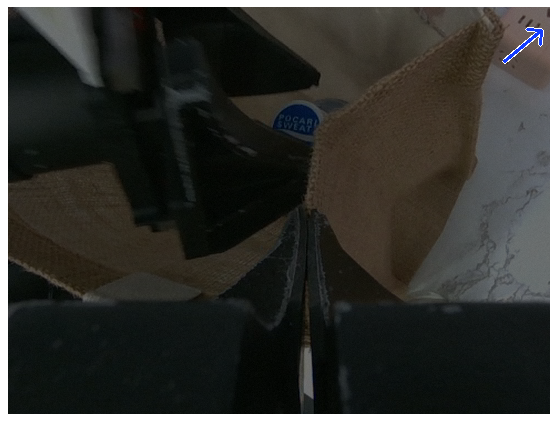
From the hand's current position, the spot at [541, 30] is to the right.
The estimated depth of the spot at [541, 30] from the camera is 32.6 cm.
